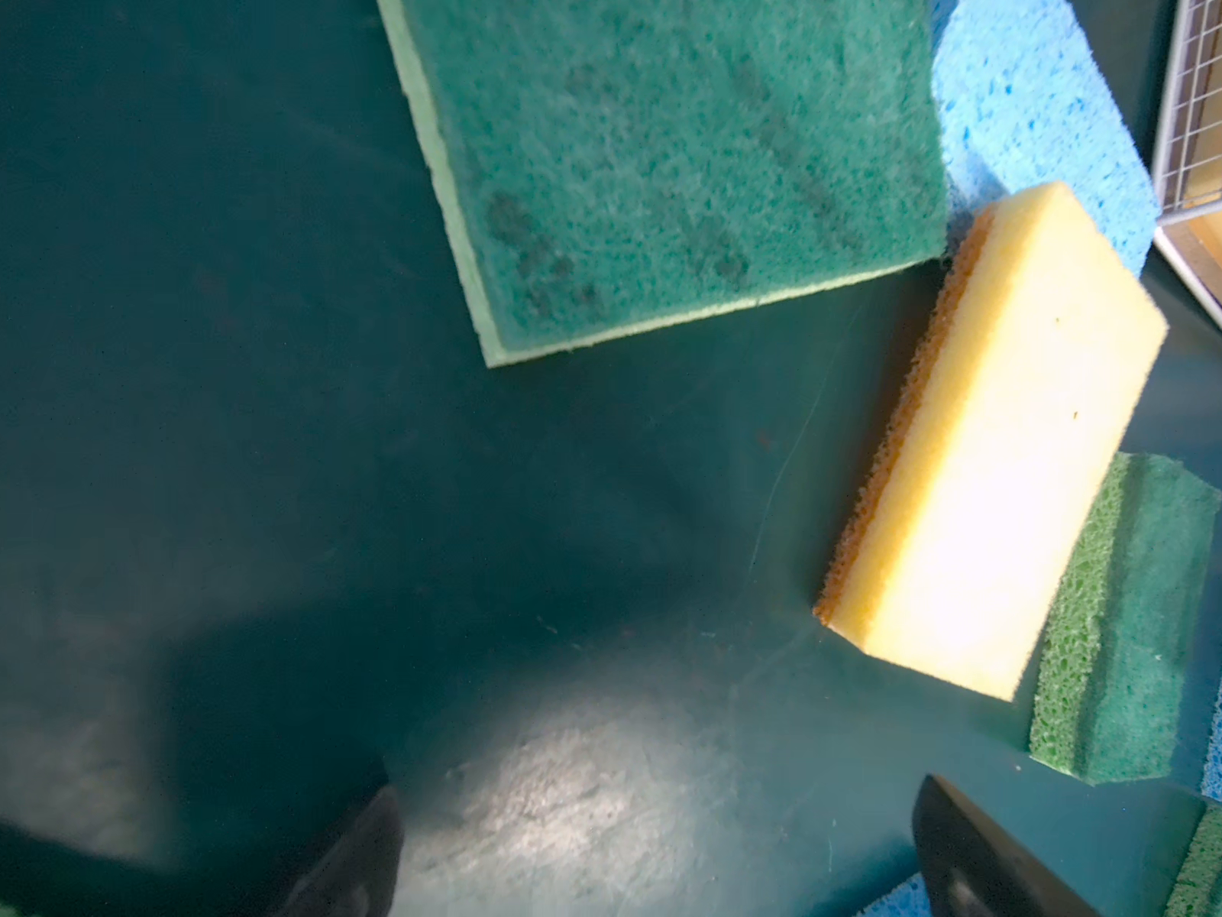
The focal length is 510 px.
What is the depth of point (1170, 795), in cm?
26.6
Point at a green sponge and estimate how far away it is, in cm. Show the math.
Position in the image: (1122, 616)
Edges: (1092, 783), (1153, 456)
Apparent size = sqrt((1153 - 1092)^2 + (783 - 456)^2) = 333 px
Actual size: about 11.0 cm
Depth = focal length * actual size / apparent size = 510 * 11.0 / 333 = 16.8 cm
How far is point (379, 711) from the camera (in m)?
0.092
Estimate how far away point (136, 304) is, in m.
0.074
